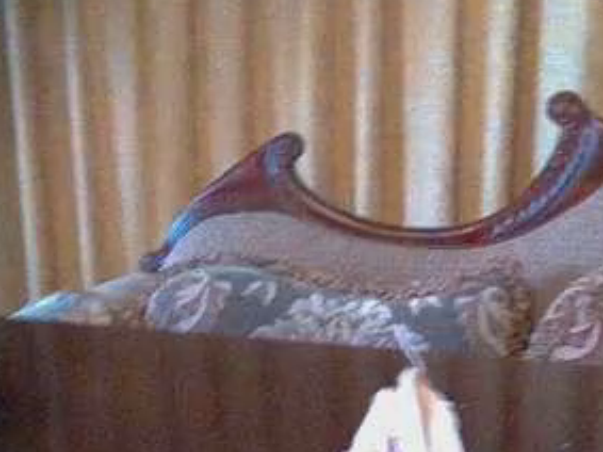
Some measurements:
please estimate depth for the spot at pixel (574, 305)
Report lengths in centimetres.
131.9 centimetres

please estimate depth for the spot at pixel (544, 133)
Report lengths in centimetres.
208.1 centimetres

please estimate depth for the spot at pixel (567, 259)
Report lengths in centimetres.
152.6 centimetres

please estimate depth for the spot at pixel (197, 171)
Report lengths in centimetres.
244.8 centimetres

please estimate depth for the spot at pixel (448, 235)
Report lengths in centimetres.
166.7 centimetres

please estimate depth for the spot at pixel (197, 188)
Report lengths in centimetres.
244.3 centimetres

